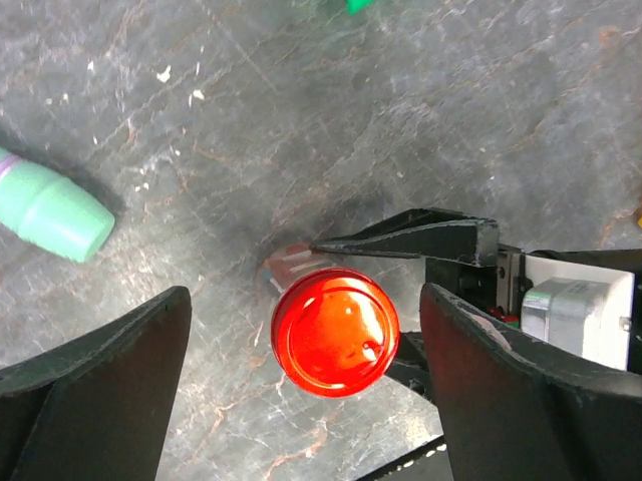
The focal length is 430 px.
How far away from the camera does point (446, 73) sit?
334mm

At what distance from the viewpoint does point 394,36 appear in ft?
1.052

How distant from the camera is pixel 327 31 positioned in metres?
0.309

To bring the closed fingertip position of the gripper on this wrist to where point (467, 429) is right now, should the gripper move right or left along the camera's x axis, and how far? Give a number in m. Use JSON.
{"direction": "right", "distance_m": 0.042}

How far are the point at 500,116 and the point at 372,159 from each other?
4.41 inches

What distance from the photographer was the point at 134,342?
3.89 inches

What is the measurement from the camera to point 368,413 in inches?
14.06

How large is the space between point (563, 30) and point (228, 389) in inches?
15.27

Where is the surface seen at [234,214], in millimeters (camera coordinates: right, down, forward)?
(-63, -18, 311)

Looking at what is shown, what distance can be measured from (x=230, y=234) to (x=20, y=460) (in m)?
0.256

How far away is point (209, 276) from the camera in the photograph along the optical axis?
0.313 m

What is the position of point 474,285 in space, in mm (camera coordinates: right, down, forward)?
(88, 26, 251)

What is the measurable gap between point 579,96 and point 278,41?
25.2 centimetres

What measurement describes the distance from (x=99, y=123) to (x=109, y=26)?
6.3 cm

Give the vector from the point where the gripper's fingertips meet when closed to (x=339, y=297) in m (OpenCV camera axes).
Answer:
(0.015, 0.008, 0.059)

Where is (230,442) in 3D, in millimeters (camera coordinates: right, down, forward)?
(-71, 157, 334)

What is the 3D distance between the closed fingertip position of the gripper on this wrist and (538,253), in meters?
0.166

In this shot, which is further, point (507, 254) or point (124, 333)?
point (507, 254)

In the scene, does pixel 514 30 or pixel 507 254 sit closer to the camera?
pixel 507 254

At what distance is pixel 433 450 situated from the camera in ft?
1.235

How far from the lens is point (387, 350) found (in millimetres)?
219

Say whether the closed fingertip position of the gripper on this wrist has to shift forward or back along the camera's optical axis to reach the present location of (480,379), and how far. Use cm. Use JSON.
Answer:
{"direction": "back", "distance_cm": 5.2}

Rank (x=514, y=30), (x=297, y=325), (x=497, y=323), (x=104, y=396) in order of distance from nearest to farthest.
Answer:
(x=104, y=396)
(x=497, y=323)
(x=297, y=325)
(x=514, y=30)

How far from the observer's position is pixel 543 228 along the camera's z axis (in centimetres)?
37.1

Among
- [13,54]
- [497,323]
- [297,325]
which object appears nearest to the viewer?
[497,323]

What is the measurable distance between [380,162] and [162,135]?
0.159 meters
